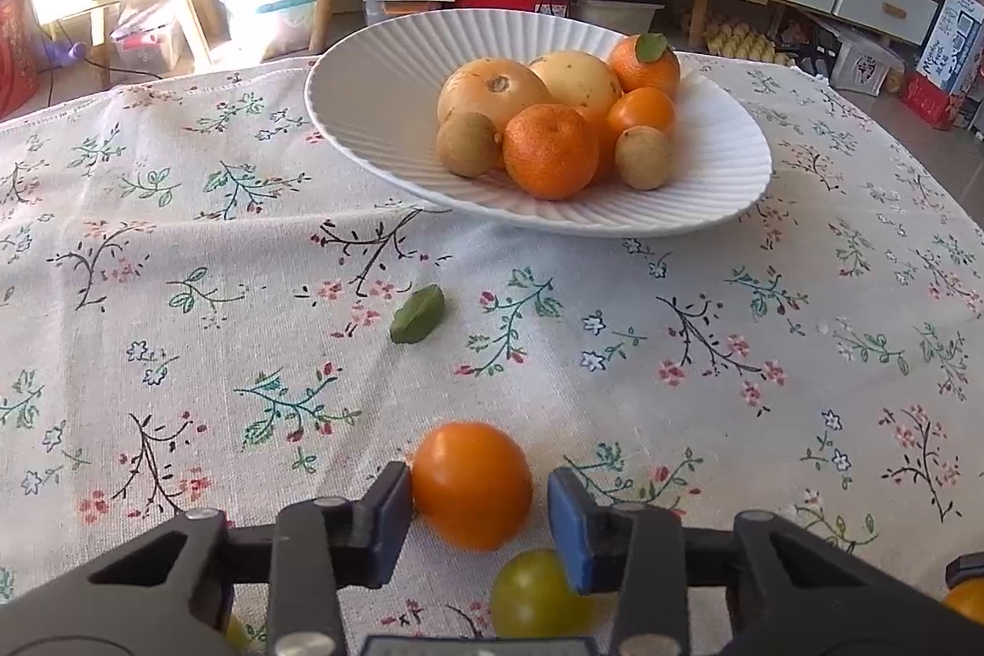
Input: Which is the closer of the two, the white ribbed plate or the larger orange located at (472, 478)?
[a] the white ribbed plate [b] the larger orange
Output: [b] the larger orange
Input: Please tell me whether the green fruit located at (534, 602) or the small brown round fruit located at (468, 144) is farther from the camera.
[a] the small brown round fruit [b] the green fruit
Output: [a] the small brown round fruit
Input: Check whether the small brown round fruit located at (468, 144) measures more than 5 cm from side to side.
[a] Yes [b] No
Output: [b] No
